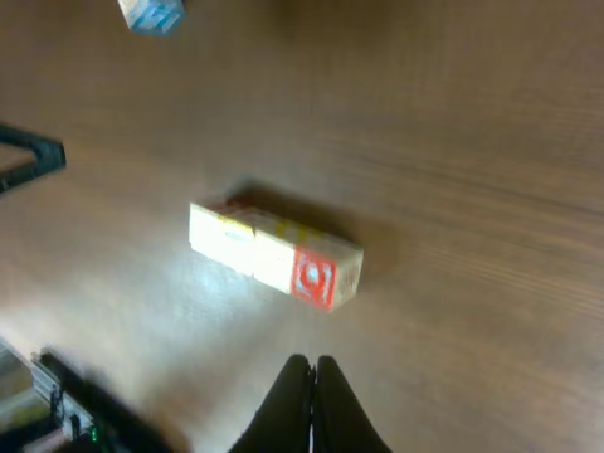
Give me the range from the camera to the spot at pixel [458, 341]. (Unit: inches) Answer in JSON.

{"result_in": 8.7}

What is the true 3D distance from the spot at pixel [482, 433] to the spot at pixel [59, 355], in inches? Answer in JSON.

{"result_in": 22.4}

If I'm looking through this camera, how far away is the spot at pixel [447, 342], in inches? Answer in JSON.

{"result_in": 8.9}

